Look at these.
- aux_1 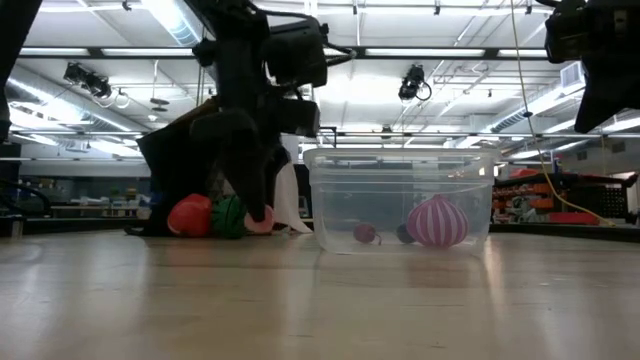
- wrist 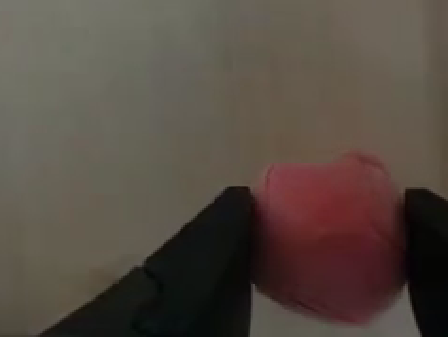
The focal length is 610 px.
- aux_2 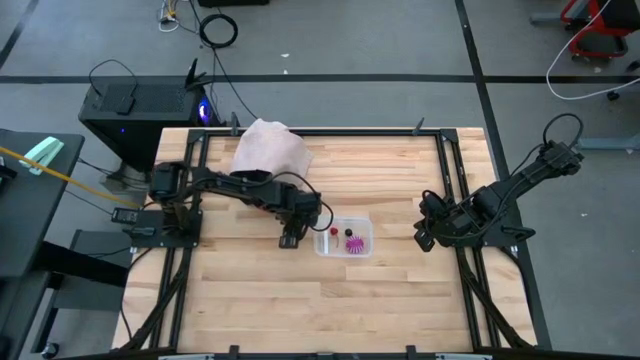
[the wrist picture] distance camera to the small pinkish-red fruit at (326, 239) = 4in
